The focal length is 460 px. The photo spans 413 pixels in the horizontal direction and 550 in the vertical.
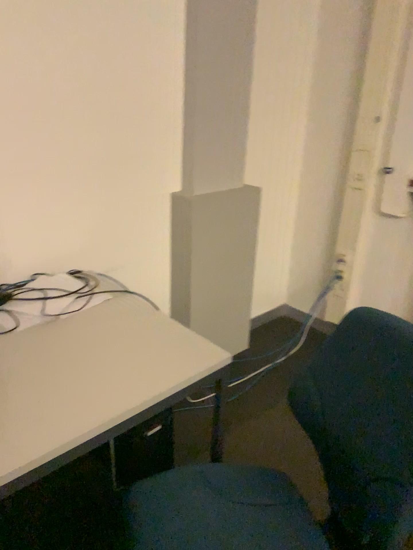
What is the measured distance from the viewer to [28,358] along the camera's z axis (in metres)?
1.26

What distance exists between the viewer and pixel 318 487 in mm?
1767

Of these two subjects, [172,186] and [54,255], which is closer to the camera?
[54,255]

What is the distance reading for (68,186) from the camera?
1.79m

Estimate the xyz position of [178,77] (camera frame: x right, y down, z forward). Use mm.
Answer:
(-118, -835, 1990)

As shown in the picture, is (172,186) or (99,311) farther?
(172,186)

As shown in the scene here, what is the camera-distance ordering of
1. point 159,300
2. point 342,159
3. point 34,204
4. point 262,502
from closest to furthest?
point 262,502, point 34,204, point 159,300, point 342,159

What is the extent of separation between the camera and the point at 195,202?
2.10m

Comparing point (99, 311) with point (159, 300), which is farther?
point (159, 300)

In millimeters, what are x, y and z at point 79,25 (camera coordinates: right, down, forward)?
(-451, -871, 1635)

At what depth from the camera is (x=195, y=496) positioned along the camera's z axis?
43.0 inches

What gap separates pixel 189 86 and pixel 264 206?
3.24ft

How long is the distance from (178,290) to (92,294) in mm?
653

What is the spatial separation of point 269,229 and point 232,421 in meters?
1.23

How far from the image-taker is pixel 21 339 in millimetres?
1347

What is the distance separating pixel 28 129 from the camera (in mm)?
1614

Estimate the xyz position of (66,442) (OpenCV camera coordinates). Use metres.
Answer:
(-0.30, 0.37, 0.98)

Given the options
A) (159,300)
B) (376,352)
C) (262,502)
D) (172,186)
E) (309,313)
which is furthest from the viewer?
(309,313)

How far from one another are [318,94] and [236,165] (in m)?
0.66

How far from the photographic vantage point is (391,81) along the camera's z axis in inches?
88.0

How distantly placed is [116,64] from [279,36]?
3.41ft

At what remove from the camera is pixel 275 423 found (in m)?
2.08

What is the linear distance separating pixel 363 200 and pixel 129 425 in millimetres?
1860
